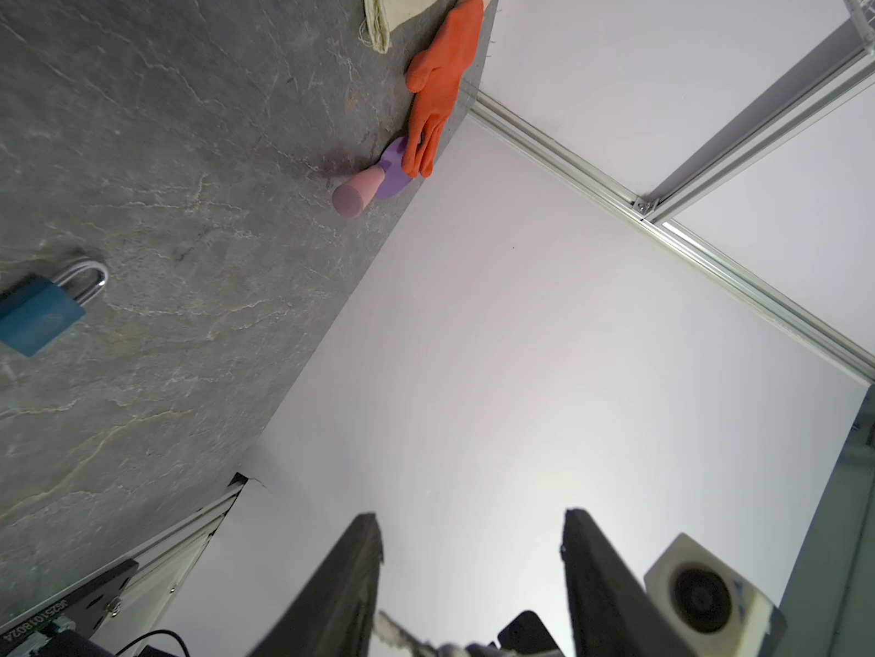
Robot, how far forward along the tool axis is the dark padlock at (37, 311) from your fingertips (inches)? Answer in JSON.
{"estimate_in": 2.8}
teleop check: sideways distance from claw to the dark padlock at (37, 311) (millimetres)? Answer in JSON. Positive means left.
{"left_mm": 165}
